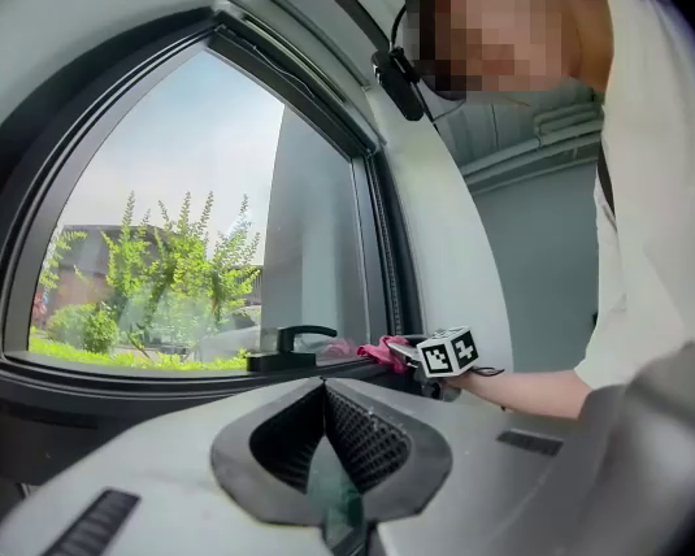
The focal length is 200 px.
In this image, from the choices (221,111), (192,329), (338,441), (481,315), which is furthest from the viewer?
(481,315)

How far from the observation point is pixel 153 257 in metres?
0.187

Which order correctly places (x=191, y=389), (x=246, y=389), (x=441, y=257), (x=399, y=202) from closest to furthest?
(x=191, y=389) < (x=246, y=389) < (x=441, y=257) < (x=399, y=202)

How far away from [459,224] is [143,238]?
70.1 centimetres

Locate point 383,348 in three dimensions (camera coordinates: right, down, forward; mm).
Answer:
(88, 166, 448)

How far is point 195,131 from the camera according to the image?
9.96 inches

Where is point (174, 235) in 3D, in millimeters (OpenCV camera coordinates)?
(-247, -63, 217)

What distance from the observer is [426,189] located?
0.614 m

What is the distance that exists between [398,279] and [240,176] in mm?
473

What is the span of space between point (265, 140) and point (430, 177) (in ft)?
1.727

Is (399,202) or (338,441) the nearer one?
(338,441)

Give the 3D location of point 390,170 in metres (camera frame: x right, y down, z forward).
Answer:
(0.170, -0.407, 0.696)

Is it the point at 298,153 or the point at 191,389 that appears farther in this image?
the point at 298,153

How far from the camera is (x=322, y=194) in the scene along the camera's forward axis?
1.945ft

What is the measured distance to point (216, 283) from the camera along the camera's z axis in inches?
10.19

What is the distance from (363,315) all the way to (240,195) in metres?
0.440

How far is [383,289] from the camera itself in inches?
21.74

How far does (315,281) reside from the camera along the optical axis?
1.582 ft

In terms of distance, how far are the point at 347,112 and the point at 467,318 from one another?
738 millimetres

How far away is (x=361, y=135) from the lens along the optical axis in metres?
0.641

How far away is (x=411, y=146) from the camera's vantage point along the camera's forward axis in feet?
2.226

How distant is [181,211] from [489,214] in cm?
245.2

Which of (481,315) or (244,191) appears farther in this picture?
(481,315)
